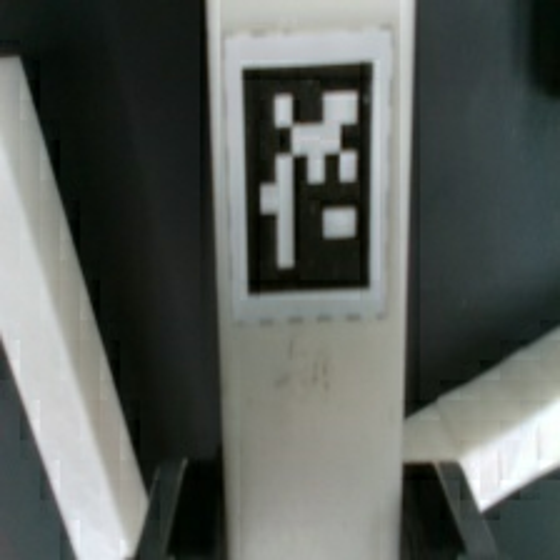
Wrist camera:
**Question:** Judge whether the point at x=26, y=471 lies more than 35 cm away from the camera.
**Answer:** no

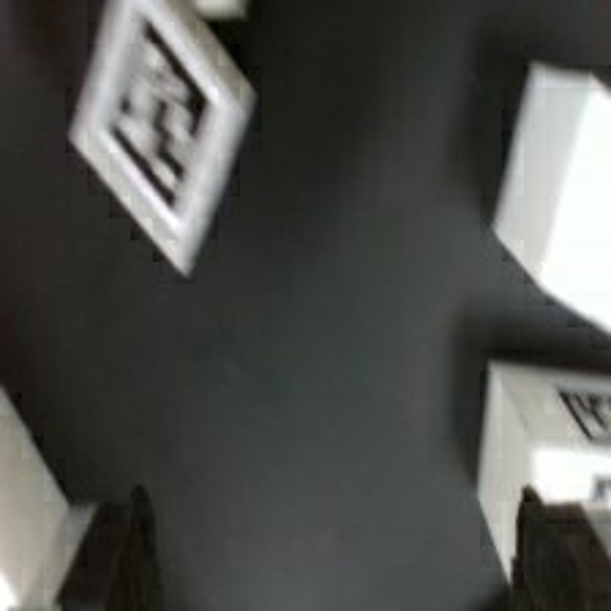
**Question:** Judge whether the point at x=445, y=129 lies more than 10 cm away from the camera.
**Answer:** yes

